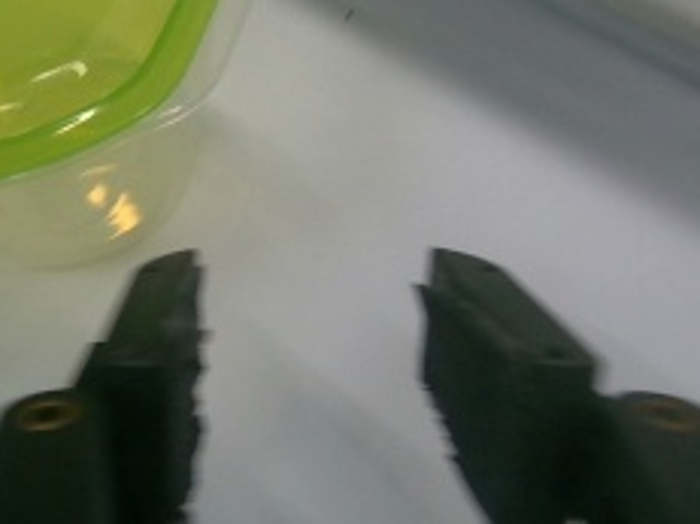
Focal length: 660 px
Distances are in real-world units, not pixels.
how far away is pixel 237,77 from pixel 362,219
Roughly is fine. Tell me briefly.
The distance is about 2 inches.
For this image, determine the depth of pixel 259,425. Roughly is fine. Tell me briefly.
Around 6 inches.
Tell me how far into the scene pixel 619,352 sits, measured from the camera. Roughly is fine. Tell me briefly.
That's 6 inches.
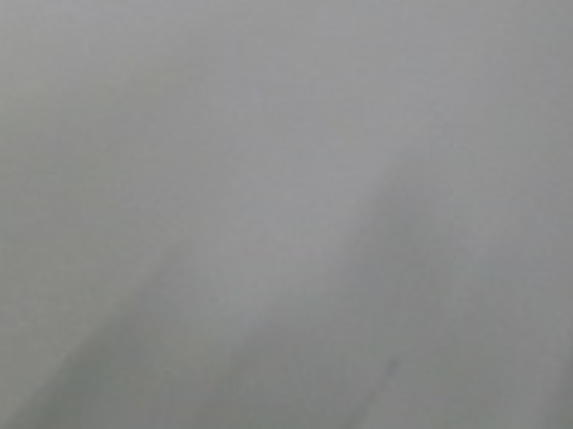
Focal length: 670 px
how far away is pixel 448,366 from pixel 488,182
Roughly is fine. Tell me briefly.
The distance is about 2 inches.
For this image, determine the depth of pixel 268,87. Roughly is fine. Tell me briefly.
Around 7 inches.
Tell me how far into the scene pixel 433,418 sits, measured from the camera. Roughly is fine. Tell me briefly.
That's 5 inches.
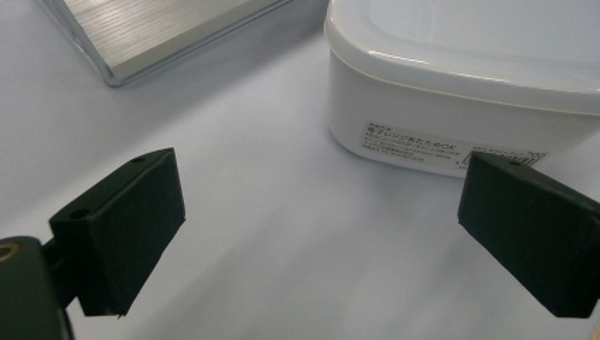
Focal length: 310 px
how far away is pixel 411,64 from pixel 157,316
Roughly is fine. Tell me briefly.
The distance is about 5 inches.
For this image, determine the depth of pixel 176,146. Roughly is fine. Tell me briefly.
Around 6 inches.
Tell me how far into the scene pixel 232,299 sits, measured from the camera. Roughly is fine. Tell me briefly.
That's 5 inches.
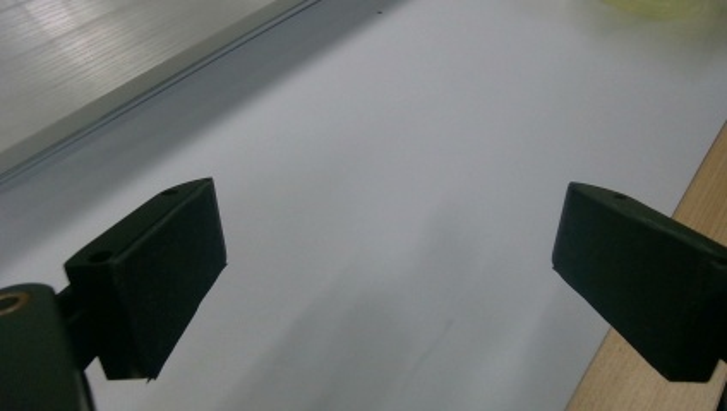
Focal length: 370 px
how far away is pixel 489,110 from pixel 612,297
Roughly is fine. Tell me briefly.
The distance is about 5 inches.
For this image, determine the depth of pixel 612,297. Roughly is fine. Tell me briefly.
Around 3 inches.
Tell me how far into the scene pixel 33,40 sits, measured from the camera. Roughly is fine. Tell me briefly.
That's 8 inches.
